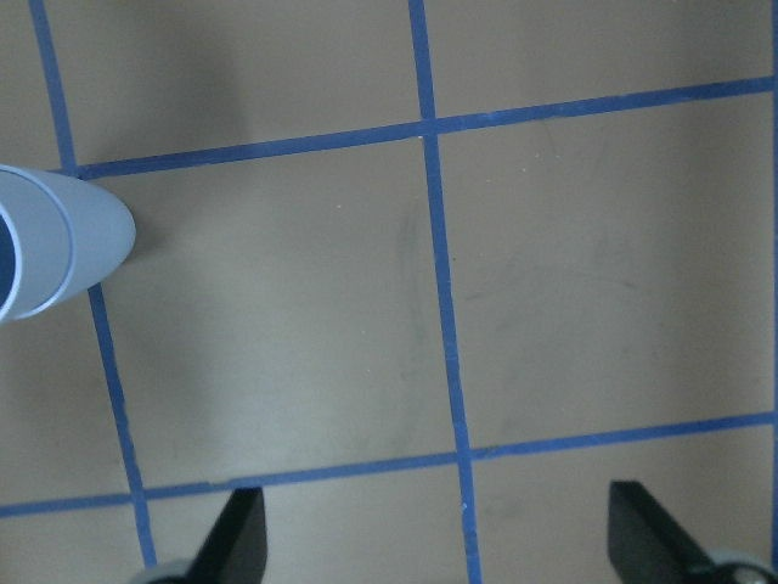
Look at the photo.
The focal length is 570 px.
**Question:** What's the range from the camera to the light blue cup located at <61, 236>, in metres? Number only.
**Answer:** 0.28

